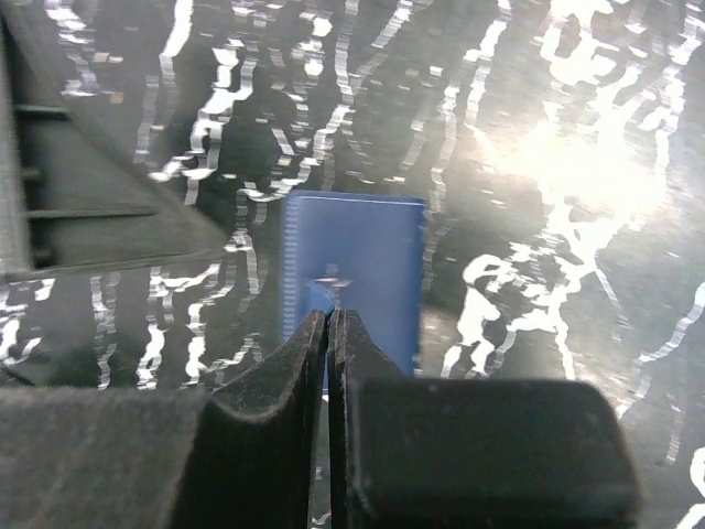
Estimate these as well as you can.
Q: Please identify which of the spot at [235, 157] and the spot at [686, 346] is nearest the camera.
A: Looks like the spot at [686, 346].
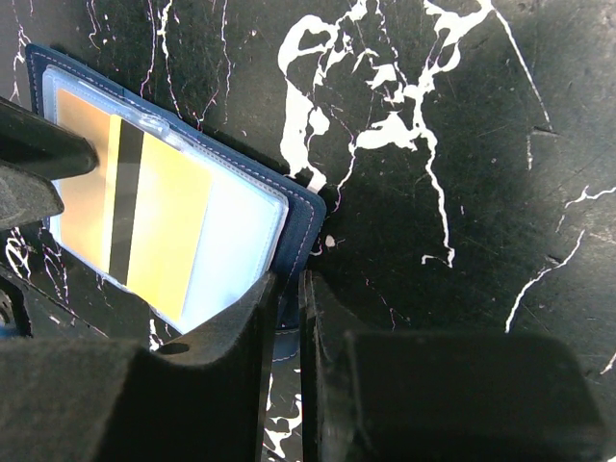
Q: Please identify which of the spot at [498, 57] and the spot at [155, 49] is nearest the camera.
A: Looks like the spot at [498, 57].
